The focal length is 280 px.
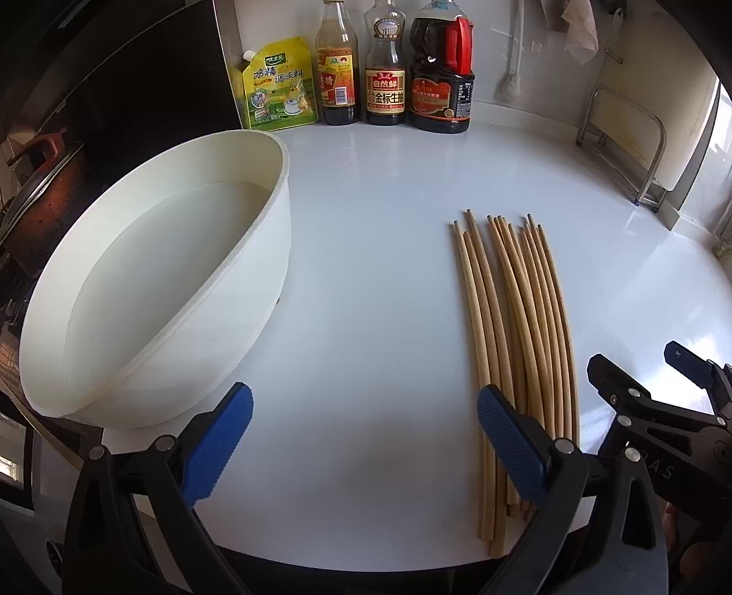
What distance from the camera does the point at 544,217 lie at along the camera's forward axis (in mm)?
241

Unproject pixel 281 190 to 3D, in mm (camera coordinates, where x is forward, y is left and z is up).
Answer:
(133, 44, 61)

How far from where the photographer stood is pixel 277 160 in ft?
0.59

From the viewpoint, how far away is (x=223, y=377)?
14.5 cm

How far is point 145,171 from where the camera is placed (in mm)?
217

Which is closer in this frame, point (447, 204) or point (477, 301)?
point (477, 301)

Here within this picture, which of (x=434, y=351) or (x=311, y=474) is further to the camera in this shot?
(x=434, y=351)

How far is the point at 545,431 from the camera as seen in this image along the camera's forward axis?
0.07 meters

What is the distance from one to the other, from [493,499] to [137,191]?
16.69 inches

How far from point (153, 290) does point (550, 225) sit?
0.37 m

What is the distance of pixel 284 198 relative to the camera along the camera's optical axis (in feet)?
0.48

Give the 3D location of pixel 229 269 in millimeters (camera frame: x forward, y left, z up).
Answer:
(105, 56, 15)

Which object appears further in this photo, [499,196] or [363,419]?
[499,196]

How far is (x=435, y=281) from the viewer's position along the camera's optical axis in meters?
0.20

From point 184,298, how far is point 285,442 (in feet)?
0.40

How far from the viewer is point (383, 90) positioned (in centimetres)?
32.5

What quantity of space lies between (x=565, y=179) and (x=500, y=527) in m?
0.41

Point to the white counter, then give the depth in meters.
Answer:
[375,256], 0.213 meters
